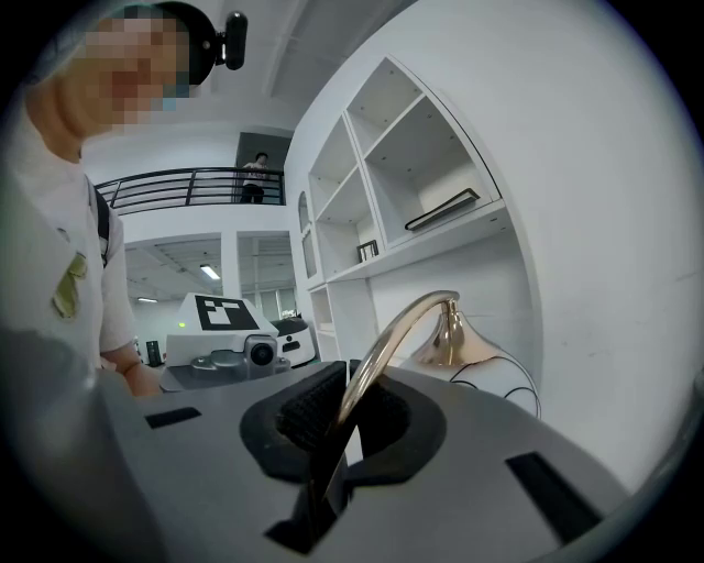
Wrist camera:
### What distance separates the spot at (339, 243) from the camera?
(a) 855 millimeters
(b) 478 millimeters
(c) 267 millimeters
(a) 855 millimeters

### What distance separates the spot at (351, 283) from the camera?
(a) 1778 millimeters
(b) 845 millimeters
(b) 845 millimeters

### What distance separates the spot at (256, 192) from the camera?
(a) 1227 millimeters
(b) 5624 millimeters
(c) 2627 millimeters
(c) 2627 millimeters

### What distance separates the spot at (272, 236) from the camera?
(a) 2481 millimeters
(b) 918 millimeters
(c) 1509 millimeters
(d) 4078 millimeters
(a) 2481 millimeters

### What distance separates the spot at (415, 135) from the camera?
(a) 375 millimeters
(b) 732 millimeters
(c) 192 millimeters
(a) 375 millimeters

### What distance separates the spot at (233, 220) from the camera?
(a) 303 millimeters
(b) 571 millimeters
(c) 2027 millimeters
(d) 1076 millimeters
(c) 2027 millimeters

